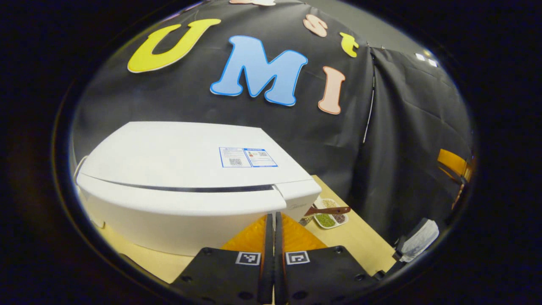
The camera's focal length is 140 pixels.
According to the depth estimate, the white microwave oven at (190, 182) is 12.7 cm from the camera.
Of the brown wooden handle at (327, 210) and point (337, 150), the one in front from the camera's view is the brown wooden handle at (327, 210).
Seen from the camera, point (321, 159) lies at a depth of 70.7 cm.
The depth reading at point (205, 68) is 32.4 cm.
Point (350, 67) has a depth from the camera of 54.4 cm.
